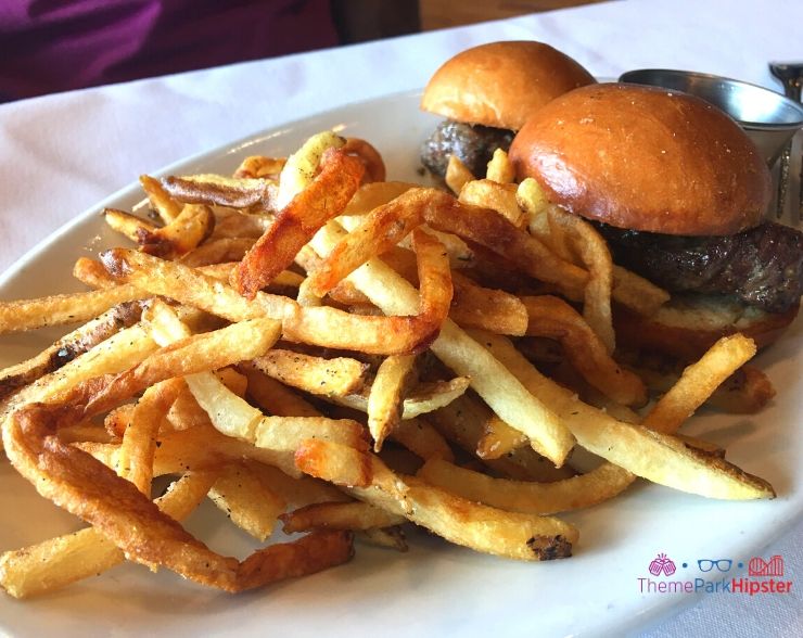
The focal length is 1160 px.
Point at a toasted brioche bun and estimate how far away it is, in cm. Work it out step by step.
Pixel: (645, 162)
Opposite edges: (519, 134), (768, 188)
Span in the image = √((768 - 519)² + (188 - 134)²) = 255 px
Physical span ≈ 7.7 cm
Depth = focal length × physical span / span in the image = 1160 × 7.7 / 255 = 35.0 cm
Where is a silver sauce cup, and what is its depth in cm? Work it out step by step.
Pixel: (736, 103)
Opposite edges: (629, 71), (799, 129)
Span in the image = √((799 - 629)² + (129 - 71)²) = 180 px
Physical span ≈ 6.8 cm
Depth = focal length × physical span / span in the image = 1160 × 6.8 / 180 = 43.8 cm
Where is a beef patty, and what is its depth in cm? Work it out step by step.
Pixel: (719, 262)
Opposite edges: (611, 251), (802, 272)
Span in the image = √((802 - 611)² + (272 - 251)²) = 192 px
Physical span ≈ 5.8 cm
Depth = focal length × physical span / span in the image = 1160 × 5.8 / 192 = 35.0 cm
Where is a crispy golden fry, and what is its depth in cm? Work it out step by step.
Pixel: (290, 311)
Opposite edges: (107, 269), (440, 324)
Span in the image = √((440 - 107)² + (324 - 269)²) = 338 px
Physical span ≈ 8.5 cm
Depth = focal length × physical span / span in the image = 1160 × 8.5 / 338 = 29.2 cm
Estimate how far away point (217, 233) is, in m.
0.370
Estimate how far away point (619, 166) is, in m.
0.347
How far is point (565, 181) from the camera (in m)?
0.355
